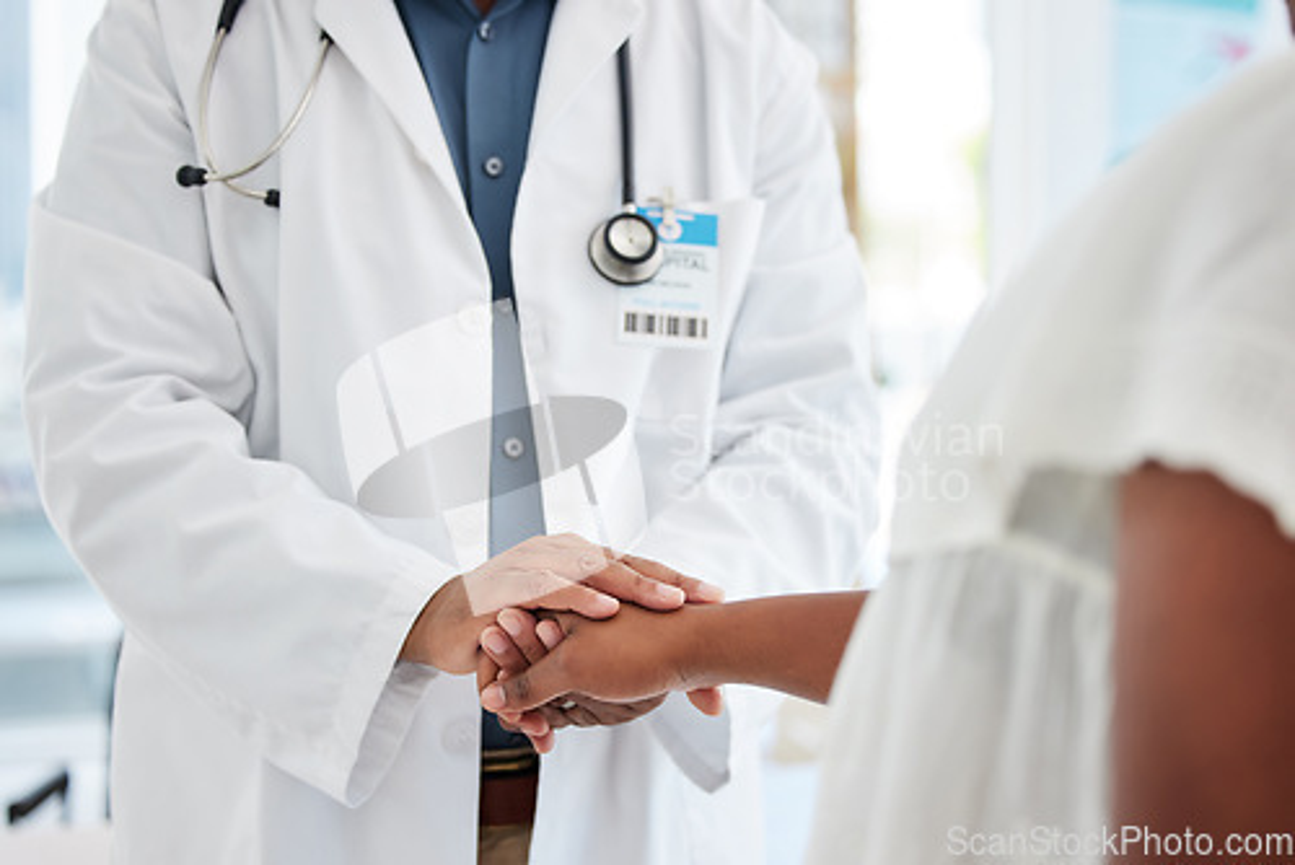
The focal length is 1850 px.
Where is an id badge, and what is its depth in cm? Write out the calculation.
Position in the image: (677, 286)
Edge pixels: (659, 345), (700, 213)
Size in the image = sqrt((700 - 659)^2 + (345 - 213)^2) = 138 px
Real size ≈ 9.0 cm
Depth = focal length * real size / size in the image = 1850 * 9.0 / 138 = 120.7 cm
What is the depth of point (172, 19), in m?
1.178
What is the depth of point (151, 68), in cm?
117.2
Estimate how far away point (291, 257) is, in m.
1.143
